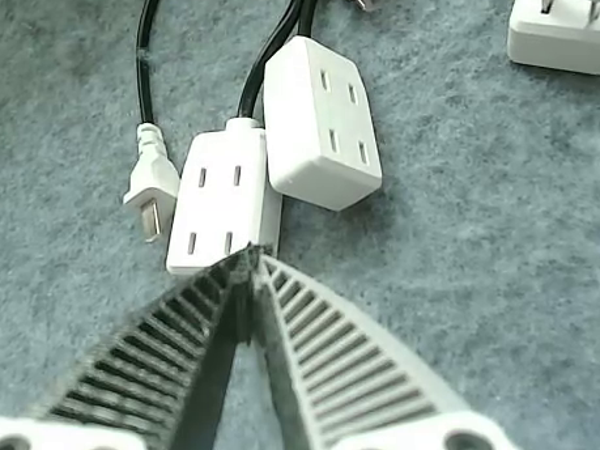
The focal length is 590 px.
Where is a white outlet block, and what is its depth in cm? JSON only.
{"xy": [220, 194], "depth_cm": 18.0}
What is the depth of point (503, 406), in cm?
14.7
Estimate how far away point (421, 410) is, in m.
0.080
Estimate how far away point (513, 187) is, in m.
0.166
